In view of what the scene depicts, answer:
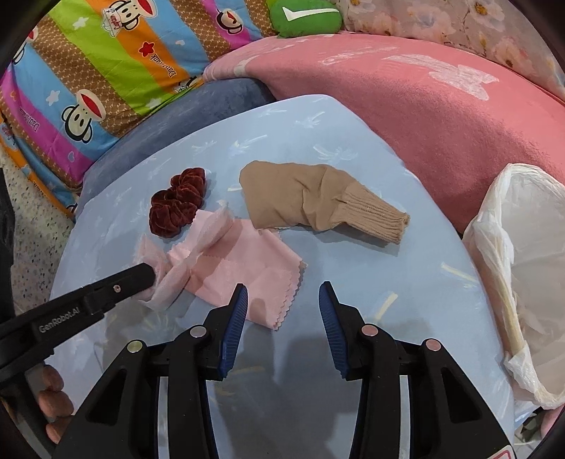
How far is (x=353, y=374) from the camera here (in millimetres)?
64

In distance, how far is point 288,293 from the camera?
14.0cm

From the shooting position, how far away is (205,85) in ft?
2.26

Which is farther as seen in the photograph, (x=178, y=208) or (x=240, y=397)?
(x=178, y=208)

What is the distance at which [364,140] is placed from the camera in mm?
214

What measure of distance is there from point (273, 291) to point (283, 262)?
0.86 inches

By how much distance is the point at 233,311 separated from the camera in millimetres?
93

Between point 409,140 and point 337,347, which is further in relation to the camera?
point 409,140

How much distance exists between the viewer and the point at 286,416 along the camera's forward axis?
9.4 cm

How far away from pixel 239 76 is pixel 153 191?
1.876ft

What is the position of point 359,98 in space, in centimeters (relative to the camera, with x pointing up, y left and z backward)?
(24.2, -13.1, -30.9)

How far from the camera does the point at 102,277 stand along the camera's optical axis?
20.7 cm

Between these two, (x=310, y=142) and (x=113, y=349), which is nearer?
(x=113, y=349)

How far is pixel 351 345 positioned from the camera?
0.07 m

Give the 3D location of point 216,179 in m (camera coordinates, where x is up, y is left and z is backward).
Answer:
(0.067, 0.078, -0.237)

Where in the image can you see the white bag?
[522,282]

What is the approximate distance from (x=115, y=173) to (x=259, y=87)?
493 millimetres

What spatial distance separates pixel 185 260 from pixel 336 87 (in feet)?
1.27

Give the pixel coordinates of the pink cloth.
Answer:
(243, 279)
